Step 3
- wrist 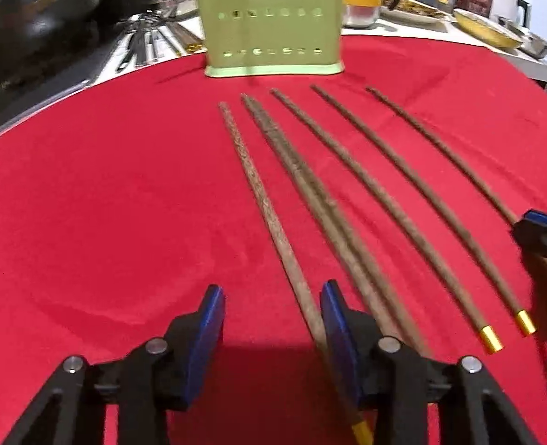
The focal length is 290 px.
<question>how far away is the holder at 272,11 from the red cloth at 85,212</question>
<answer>22.3 cm</answer>
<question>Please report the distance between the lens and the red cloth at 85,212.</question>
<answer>16.6 cm</answer>
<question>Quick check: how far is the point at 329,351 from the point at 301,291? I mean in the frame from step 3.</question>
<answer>3.1 cm</answer>
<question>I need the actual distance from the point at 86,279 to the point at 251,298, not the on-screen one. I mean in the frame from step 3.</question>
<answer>9.7 cm</answer>
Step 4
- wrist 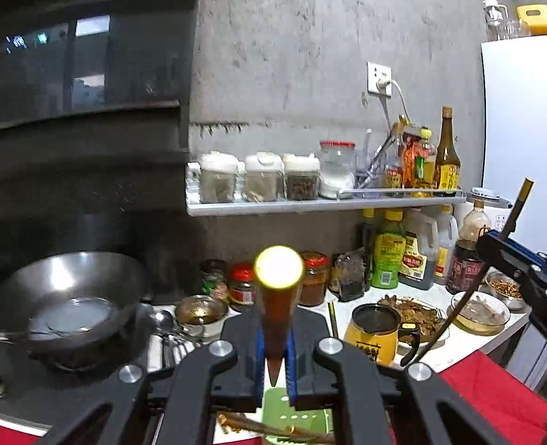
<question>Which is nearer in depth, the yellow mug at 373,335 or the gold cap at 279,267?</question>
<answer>the gold cap</answer>
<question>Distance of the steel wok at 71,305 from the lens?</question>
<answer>50.4 cm</answer>
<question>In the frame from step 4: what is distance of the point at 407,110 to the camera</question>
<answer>76.8 cm</answer>
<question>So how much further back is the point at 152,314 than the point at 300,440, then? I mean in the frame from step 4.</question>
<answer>39.3 cm</answer>
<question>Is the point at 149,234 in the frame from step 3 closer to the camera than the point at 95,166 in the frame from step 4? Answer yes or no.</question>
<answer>yes</answer>
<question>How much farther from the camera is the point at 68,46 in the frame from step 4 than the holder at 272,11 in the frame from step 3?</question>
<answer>21.5 cm</answer>
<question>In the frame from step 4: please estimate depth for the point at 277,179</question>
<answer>61.9 cm</answer>
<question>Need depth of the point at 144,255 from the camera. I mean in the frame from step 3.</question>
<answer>14.6 cm</answer>
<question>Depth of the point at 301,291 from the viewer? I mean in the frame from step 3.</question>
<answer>13.1 cm</answer>
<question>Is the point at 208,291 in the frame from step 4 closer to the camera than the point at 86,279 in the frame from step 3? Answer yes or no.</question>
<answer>no</answer>
